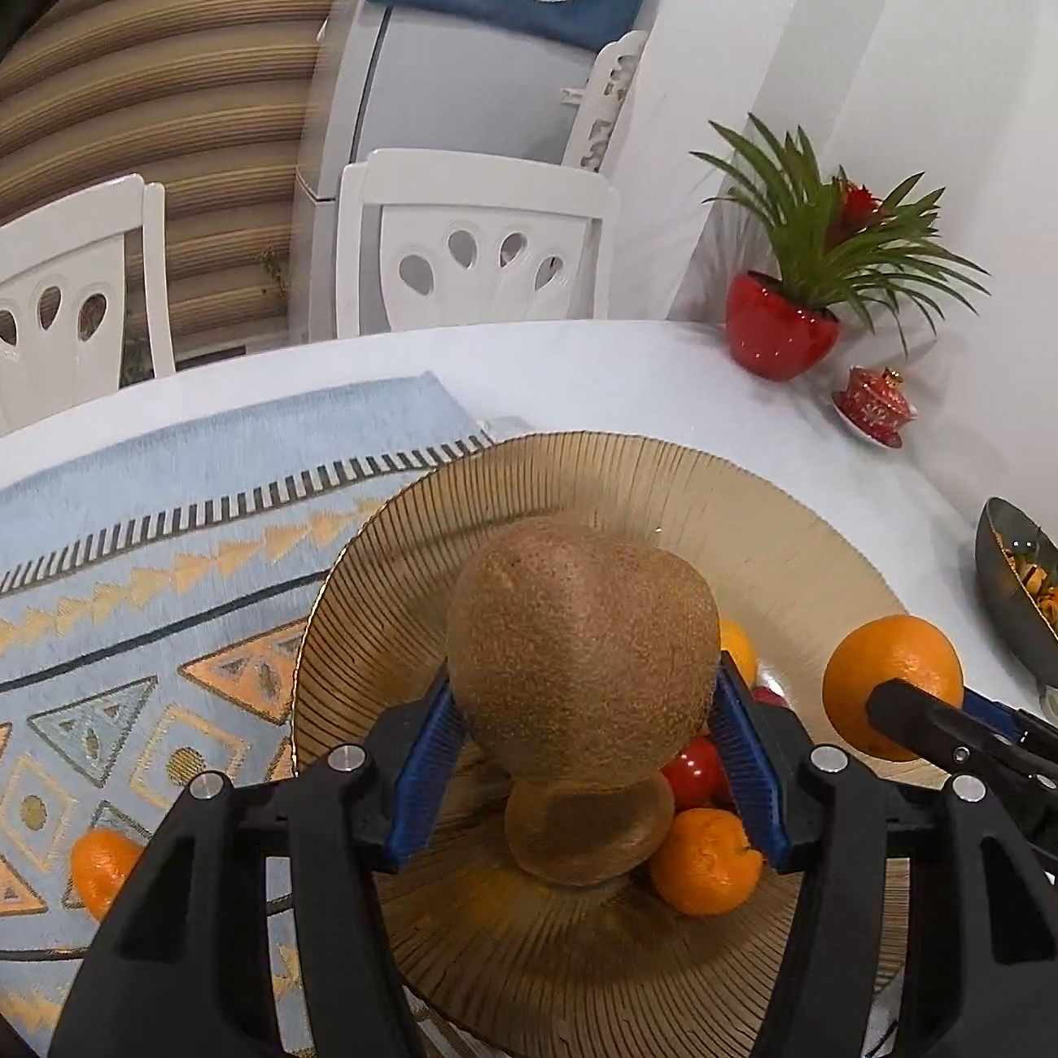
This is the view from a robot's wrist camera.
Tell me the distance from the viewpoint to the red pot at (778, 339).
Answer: 0.548 m
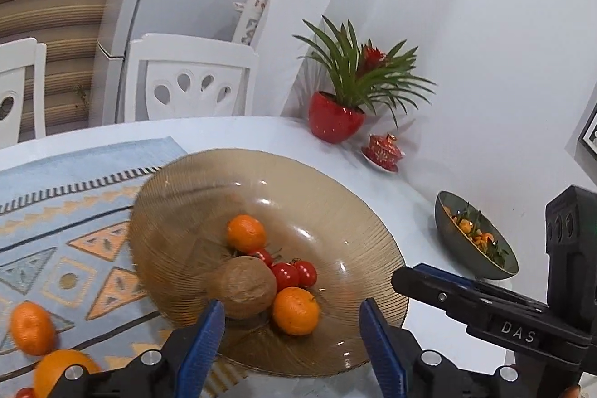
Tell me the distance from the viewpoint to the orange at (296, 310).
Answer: 0.234 m
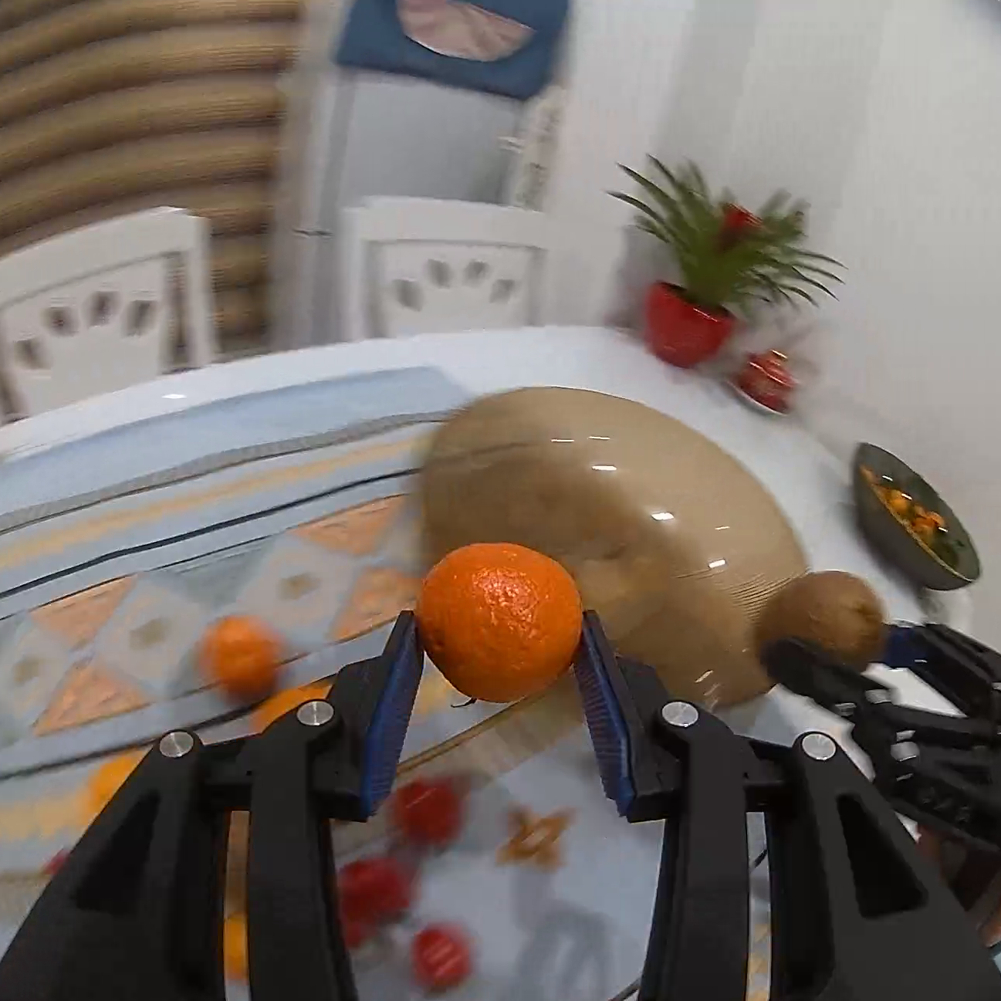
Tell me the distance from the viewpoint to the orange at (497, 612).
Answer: 0.102 m
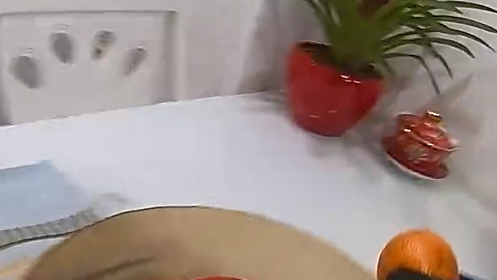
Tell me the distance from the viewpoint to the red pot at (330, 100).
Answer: 0.709 m
